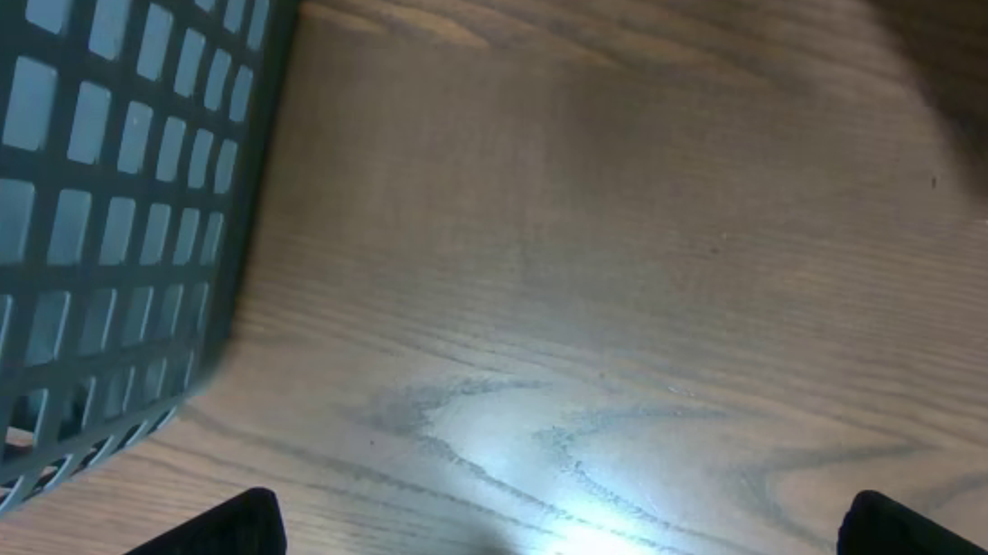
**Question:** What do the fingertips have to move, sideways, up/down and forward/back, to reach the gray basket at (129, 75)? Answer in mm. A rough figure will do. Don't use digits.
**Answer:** Left: one hundred fifty-four millimetres; up: fifty-nine millimetres; forward: one hundred fifty-six millimetres

